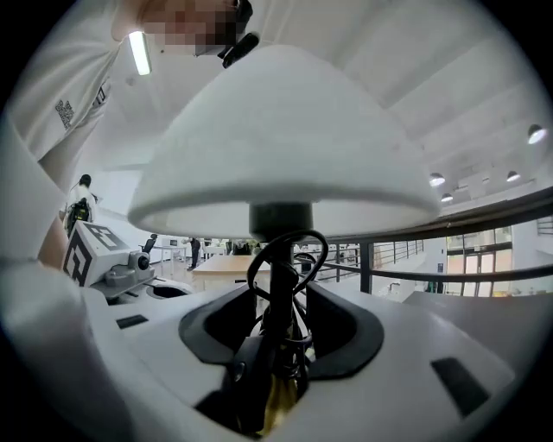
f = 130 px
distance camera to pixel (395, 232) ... 49.7 cm
